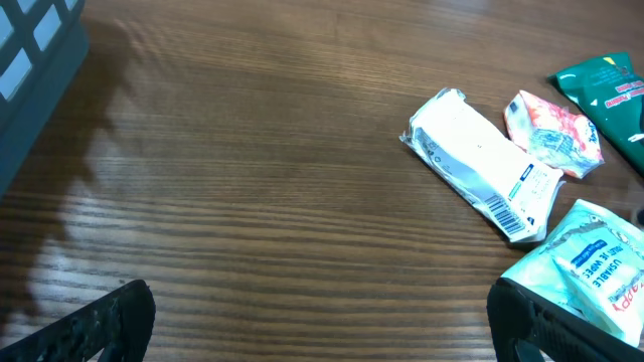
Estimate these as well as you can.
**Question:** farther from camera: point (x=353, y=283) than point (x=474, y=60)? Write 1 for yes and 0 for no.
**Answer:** 0

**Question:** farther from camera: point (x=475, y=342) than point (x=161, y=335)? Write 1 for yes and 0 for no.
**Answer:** 1

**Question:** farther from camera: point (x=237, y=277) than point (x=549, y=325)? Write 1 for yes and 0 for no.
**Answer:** 1

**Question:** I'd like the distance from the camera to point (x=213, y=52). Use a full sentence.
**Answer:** From where the picture was taken, point (x=213, y=52) is about 27 cm away.

